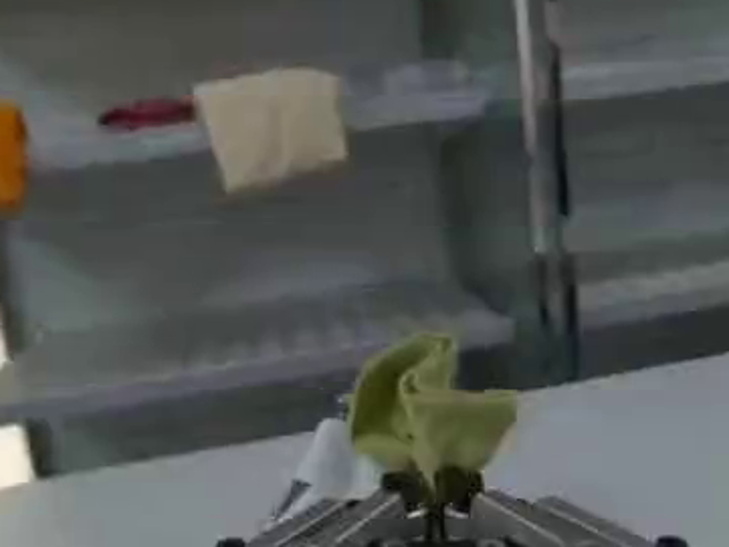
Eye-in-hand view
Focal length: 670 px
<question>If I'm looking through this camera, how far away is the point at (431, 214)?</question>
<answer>about 1.42 m</answer>
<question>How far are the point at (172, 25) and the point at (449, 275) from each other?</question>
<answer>about 0.74 m</answer>
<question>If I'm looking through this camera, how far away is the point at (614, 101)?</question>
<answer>about 1.42 m</answer>
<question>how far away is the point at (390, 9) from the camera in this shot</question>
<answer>about 1.39 m</answer>
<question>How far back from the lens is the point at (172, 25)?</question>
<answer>about 1.34 m</answer>
